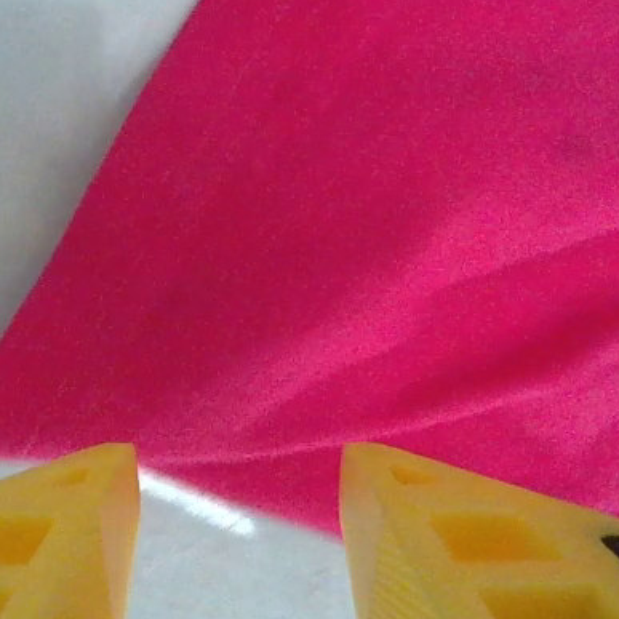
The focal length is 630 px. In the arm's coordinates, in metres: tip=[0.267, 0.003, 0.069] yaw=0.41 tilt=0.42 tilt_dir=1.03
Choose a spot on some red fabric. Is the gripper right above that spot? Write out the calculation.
Red fabric: pixel (419, 200)
Going straight down, the gripper lands at: (166, 365)
Error right in the image: about 0.056 m
Error up in the image: about 0.032 m
Image right, in the arm's axes = (cos(yaw), sin(yaw)) = (cos(0.41), sin(0.41)) = (0.917, 0.399)
Image up, in the arm's axes = (-sin(yaw), cos(yaw)) = (-0.399, 0.917)
Move = error right * image right + error up * image up = 0.056 * (0.917, 0.399) + 0.032 * (-0.399, 0.917) = (0.039, 0.052) m
Goal = tip + move = (0.267, 0.003) + (0.039, 0.052) = (0.306, 0.055) m
Length of the move = sqrt(0.039^2 + 0.052^2) = 0.065 m
Lined up (within 0.02 m)? 0.065 >= 0.02, so no
